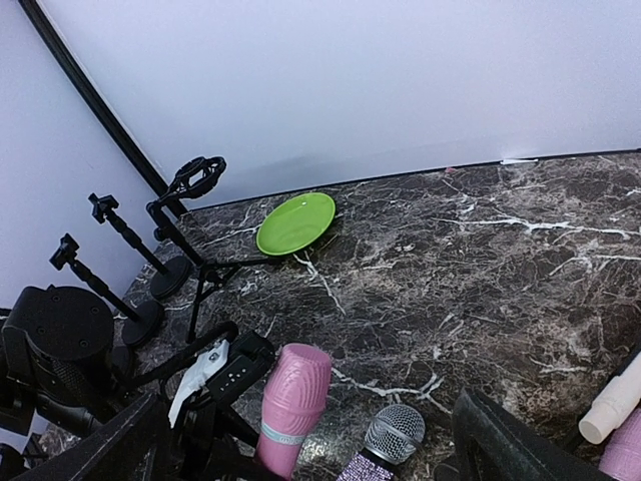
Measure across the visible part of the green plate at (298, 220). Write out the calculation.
Actual size ≈ 15.1 cm
Edges: (256, 243), (334, 204)
Size in the image = √((334 − 256)² + (243 − 204)²) = 87 px
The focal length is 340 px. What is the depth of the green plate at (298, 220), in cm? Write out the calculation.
Depth = focal length × actual size / size in the image = 340 × 15.1 / 87 = 59.0 cm
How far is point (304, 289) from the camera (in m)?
0.491
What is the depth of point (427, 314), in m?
0.372
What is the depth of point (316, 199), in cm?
61.4
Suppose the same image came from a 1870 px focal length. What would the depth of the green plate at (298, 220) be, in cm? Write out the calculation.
Depth = focal length × actual size / size in the image = 1870 × 15.1 / 87 = 324.6 cm
